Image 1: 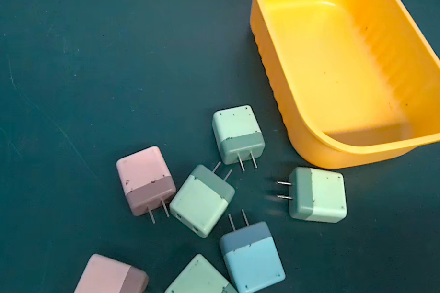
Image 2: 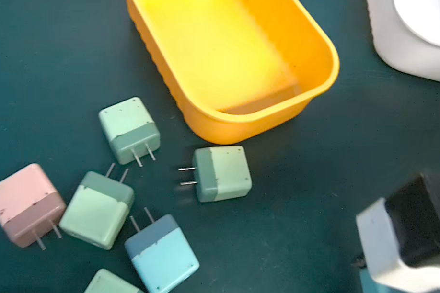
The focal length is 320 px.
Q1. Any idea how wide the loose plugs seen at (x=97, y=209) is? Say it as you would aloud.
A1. Four centimetres

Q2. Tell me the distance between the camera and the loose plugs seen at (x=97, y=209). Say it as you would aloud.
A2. Twenty-four centimetres

